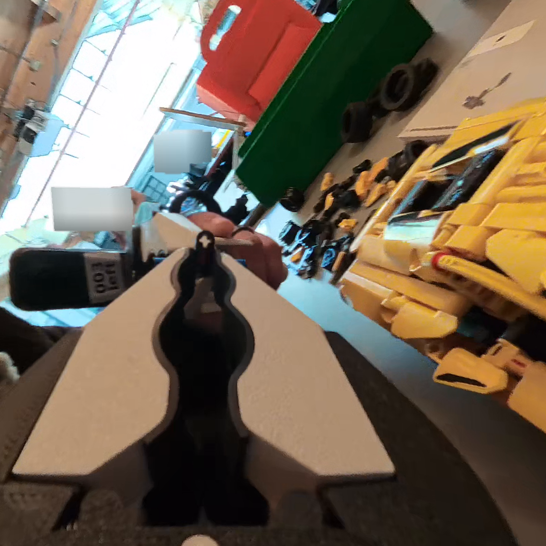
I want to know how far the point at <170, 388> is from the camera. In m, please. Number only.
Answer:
0.075
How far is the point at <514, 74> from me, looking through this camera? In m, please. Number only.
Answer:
0.301
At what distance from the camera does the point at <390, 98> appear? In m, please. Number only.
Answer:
0.446
